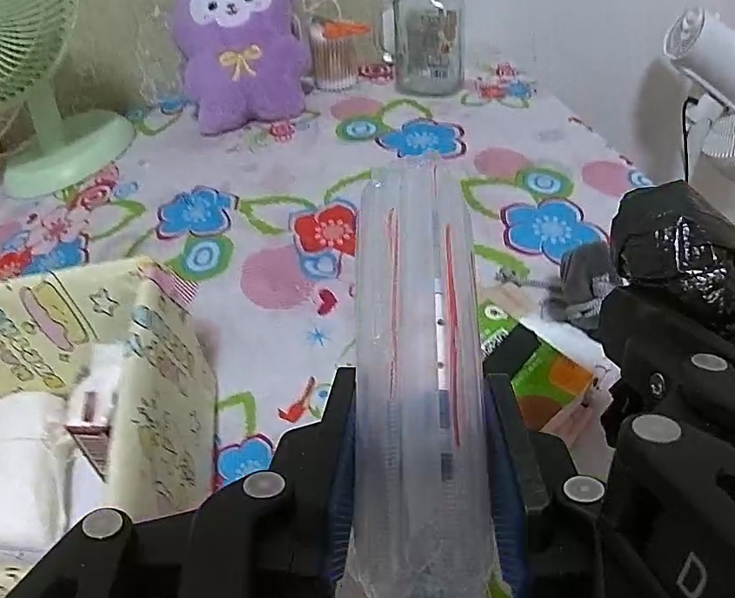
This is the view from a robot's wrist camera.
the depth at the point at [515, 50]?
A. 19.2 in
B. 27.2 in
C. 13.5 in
B
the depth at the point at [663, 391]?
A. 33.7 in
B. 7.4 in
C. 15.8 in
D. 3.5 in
D
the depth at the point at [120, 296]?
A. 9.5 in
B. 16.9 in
A
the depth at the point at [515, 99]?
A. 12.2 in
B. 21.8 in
B
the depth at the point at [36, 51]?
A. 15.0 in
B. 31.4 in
A
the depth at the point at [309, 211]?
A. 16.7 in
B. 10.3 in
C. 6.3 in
A
